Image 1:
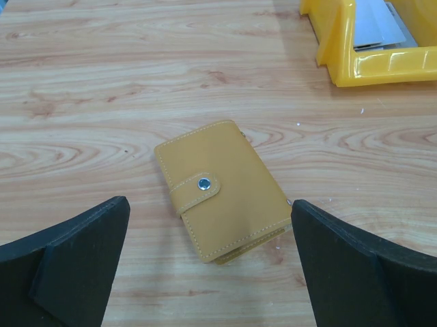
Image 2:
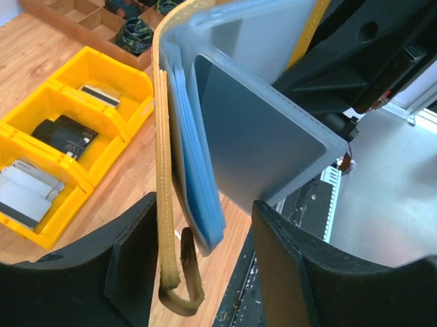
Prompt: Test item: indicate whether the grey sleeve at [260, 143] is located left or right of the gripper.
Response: right

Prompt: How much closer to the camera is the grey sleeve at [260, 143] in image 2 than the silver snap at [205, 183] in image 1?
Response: 4.5 inches

